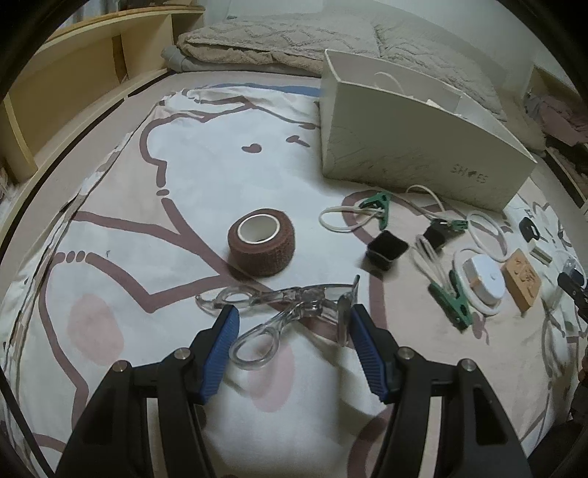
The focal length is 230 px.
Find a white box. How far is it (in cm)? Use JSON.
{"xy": [382, 136], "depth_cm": 18.7}
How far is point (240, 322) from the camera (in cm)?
13.6
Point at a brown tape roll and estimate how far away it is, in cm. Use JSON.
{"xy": [260, 239], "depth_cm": 14.6}
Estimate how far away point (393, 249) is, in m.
0.152
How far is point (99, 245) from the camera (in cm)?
14.1
